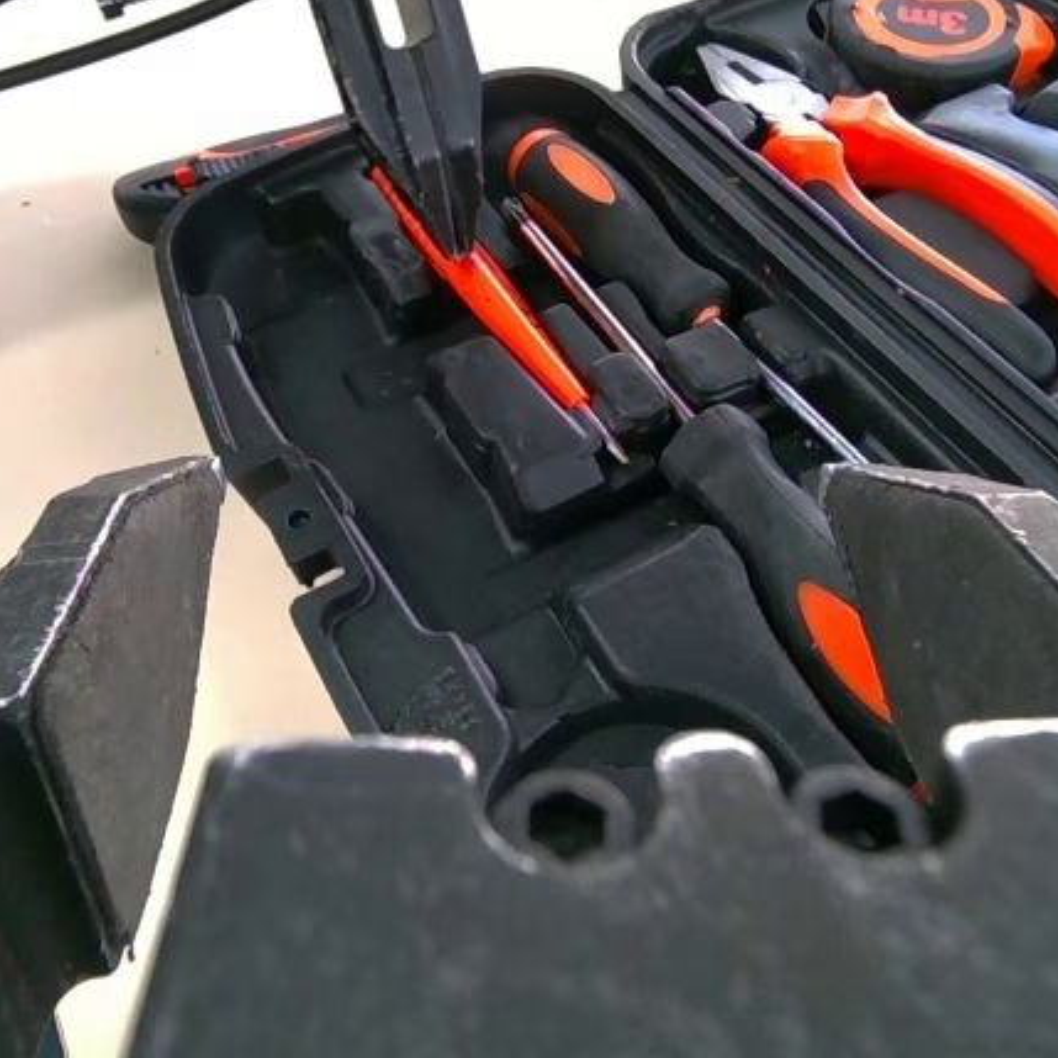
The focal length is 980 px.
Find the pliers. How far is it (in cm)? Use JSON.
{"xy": [842, 146], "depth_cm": 24.2}
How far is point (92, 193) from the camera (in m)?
0.31
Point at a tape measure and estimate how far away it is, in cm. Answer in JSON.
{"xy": [918, 28], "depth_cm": 27.3}
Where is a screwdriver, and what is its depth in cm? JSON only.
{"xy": [474, 274], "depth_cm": 23.7}
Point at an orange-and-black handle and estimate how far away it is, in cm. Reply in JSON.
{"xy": [578, 196], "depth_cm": 24.6}
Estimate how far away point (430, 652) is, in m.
0.18
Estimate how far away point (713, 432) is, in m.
0.20
